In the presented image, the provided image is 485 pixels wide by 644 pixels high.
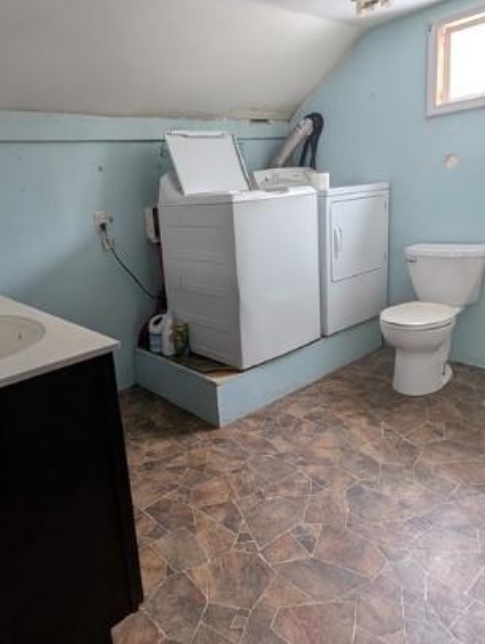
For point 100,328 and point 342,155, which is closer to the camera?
point 100,328

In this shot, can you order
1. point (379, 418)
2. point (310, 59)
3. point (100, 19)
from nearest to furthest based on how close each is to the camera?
point (100, 19) < point (379, 418) < point (310, 59)

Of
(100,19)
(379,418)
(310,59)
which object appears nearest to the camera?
(100,19)

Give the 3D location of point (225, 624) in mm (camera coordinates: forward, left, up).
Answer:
(1380, 65, -845)

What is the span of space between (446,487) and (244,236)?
134 cm

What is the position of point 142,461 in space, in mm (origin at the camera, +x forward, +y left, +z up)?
(2106, 473, -621)

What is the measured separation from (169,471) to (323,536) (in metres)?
0.70

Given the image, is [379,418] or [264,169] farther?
[264,169]

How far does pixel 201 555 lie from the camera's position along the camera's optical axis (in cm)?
161

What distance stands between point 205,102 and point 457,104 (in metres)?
1.43

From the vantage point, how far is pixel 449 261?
2.70 meters

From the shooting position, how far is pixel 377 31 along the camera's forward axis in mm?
2801

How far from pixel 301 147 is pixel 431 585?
9.03ft

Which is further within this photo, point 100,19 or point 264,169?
point 264,169

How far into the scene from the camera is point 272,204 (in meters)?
2.35

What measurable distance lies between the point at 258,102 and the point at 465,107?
1240 mm

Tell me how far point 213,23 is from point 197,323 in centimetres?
155

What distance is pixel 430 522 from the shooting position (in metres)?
1.75

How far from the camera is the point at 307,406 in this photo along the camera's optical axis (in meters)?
2.55

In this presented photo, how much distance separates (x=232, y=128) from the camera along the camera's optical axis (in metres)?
3.05

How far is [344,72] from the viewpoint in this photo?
301 centimetres

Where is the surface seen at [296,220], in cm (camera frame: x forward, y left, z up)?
(251, -27, 57)

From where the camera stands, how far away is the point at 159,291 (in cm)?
292
